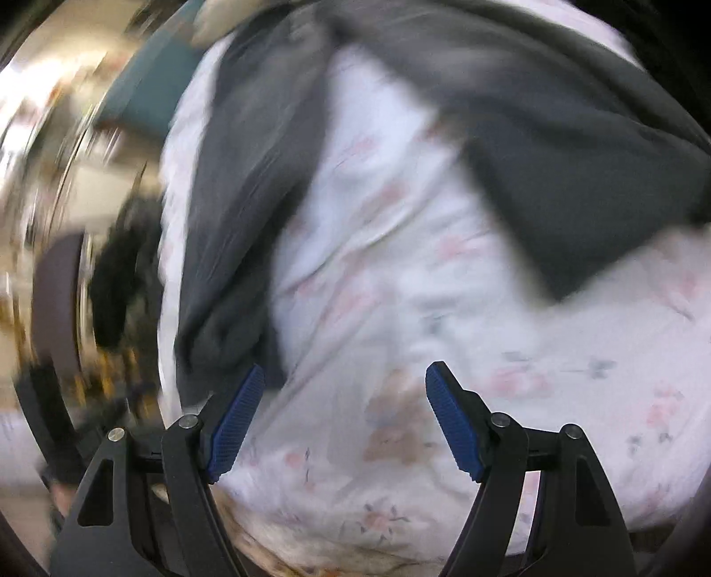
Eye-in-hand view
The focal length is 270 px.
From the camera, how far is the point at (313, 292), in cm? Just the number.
22.5
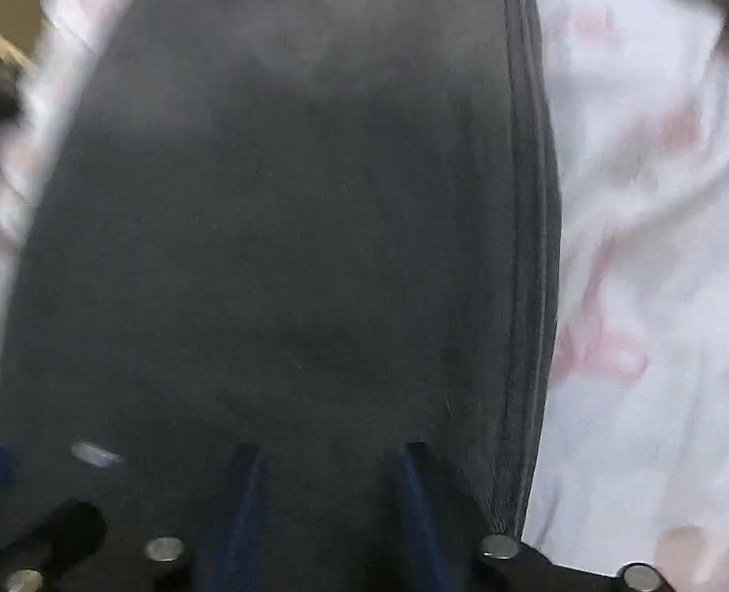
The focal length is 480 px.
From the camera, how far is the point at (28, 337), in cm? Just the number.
18.1
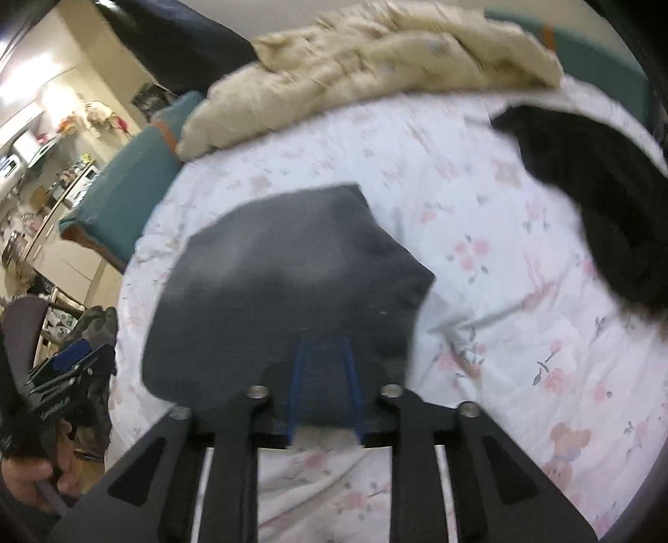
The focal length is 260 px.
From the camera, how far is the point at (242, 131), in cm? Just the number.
57.9
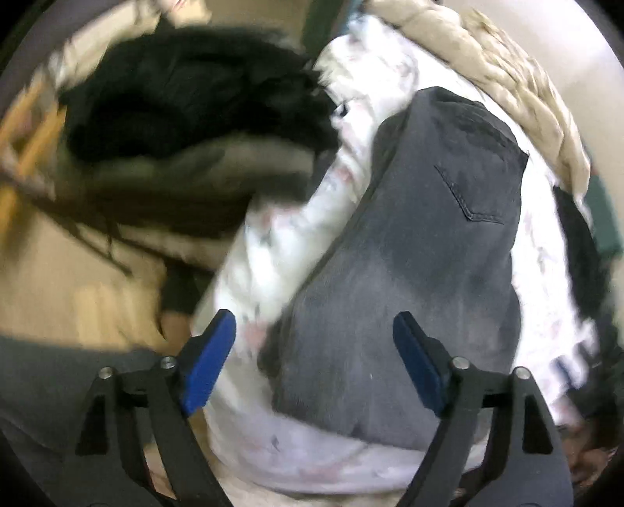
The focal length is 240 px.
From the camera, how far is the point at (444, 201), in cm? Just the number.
23.3
